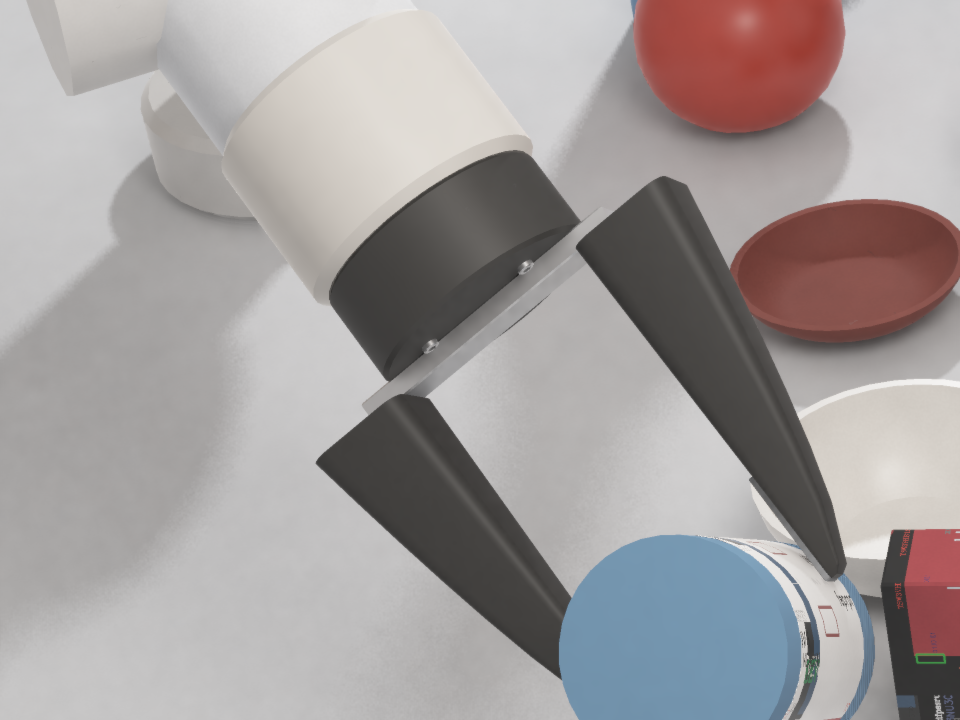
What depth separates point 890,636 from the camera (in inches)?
42.23

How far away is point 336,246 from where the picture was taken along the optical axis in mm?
1010

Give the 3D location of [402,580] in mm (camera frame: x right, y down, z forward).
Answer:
(-25, 71, 1220)

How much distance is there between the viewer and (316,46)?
1.017m

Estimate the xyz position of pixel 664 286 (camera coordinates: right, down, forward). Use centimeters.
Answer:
(4.9, -1.9, 100.0)

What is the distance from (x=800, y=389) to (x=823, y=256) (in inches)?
2.90

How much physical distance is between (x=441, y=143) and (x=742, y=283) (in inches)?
12.39

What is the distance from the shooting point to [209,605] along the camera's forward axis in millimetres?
1227

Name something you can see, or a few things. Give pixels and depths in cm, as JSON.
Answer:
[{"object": "bowl", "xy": [848, 269], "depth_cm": 131.9}]

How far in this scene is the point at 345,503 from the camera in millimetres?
1261

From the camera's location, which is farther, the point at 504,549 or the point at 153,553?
the point at 153,553

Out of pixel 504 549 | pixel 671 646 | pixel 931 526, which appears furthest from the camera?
pixel 931 526

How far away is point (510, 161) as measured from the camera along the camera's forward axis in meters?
1.017

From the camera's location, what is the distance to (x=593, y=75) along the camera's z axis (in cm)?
147.2

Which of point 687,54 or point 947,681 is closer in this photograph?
point 947,681

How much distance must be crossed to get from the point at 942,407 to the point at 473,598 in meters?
0.244

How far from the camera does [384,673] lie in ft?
3.875

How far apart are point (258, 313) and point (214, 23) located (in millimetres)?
352
